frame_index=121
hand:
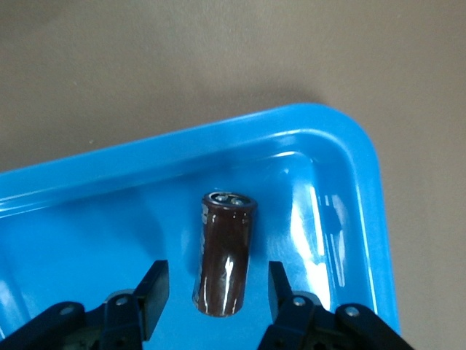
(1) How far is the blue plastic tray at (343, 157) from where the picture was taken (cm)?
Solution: About 13.4 cm.
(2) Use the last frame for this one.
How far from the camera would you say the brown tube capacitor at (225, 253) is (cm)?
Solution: About 13.8 cm.
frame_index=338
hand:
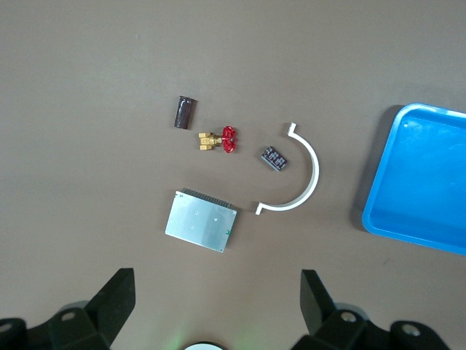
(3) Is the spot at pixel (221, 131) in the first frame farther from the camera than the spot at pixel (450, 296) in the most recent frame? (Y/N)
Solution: N.
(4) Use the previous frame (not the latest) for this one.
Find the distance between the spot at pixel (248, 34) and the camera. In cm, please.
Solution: About 15.1 cm.
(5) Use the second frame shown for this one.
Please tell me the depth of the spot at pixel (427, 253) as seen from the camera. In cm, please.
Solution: About 60.2 cm.
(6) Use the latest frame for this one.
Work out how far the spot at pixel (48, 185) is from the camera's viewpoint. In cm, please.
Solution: About 62.8 cm.
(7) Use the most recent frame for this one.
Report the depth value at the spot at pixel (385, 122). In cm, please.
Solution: About 55.4 cm.
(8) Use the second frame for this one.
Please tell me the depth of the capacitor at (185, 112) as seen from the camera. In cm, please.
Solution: About 55.5 cm.
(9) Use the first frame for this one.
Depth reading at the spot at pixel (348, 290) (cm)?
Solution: About 16.6 cm.
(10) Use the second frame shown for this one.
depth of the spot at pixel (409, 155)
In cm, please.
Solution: About 56.3 cm.
